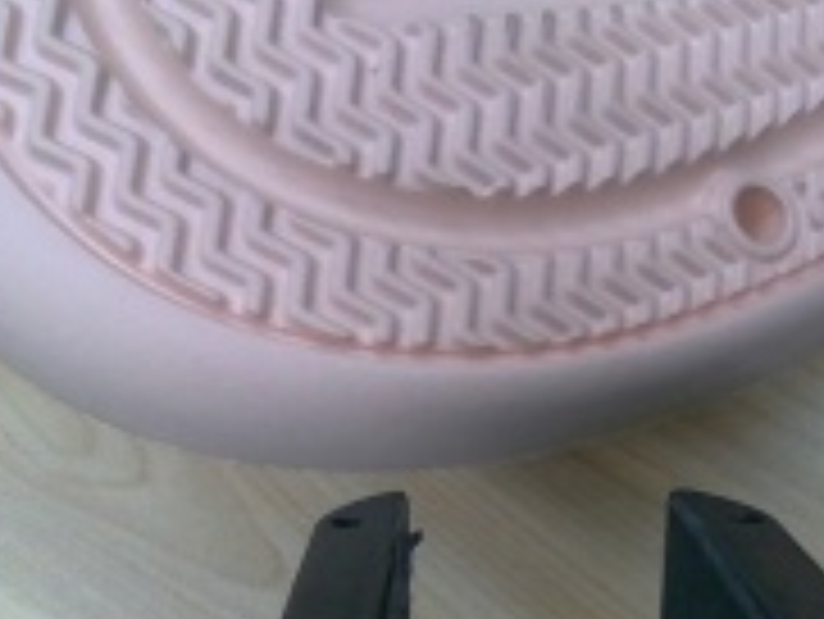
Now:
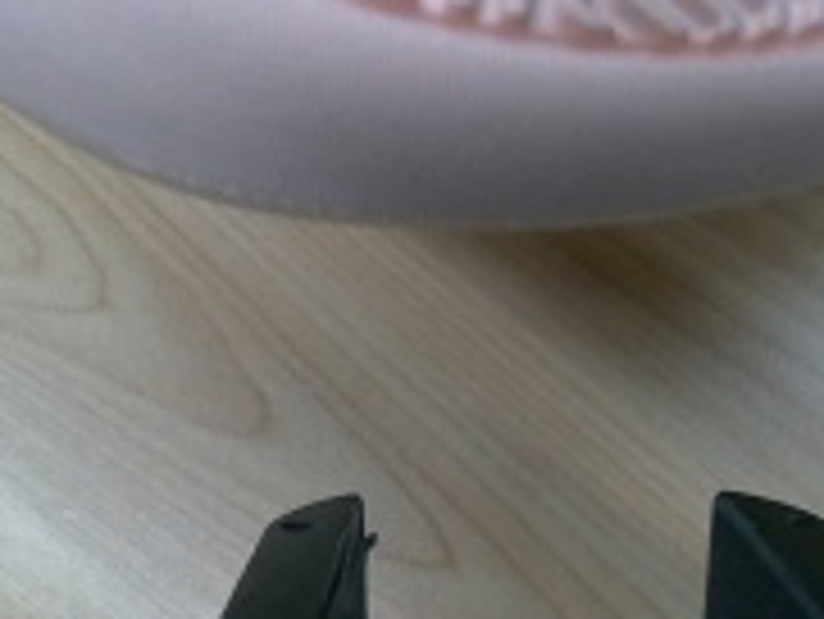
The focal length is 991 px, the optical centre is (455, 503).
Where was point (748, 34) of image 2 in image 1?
[595, 334]
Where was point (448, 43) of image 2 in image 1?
[376, 365]
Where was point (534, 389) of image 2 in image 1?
[502, 538]
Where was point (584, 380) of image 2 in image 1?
[544, 529]
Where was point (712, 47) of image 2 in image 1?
[568, 346]
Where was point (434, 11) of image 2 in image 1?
[366, 343]
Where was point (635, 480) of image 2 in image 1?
[589, 612]
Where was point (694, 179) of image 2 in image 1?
[565, 431]
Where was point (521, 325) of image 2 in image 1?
[489, 485]
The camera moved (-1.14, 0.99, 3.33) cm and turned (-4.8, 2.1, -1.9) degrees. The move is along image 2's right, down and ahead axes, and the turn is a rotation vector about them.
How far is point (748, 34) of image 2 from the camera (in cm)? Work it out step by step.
Same point in image 1: (595, 334)
Lens distortion: small
Without the rotation = (595, 334) rotated by (4.8, -2.1, 1.9) degrees = (567, 252)
Parallax in y = 252 - 34 = 218 px
Pixels from centre = 252 - 503 = -251 px
Depth = (focal length * move down - pixels from centre * move ahead) / parallax = (991 * 0.99 - (-251) * 3.33) / 218 = (981.09 - (-835.83)) / 218 = 1816.92 / 218 = 8.3 cm
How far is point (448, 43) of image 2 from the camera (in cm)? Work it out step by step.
Same point in image 1: (376, 365)
Lens distortion: small
Without the rotation = (376, 365) rotated by (4.8, -2.1, 1.9) degrees = (344, 275)
Parallax in y = 275 - 43 = 232 px
Pixels from centre = 275 - 503 = -228 px
Depth = (focal length * move down - pixels from centre * move ahead) / parallax = (991 * 0.99 - (-228) * 3.33) / 232 = (981.09 - (-759.24)) / 232 = 1740.33 / 232 = 7.5 cm
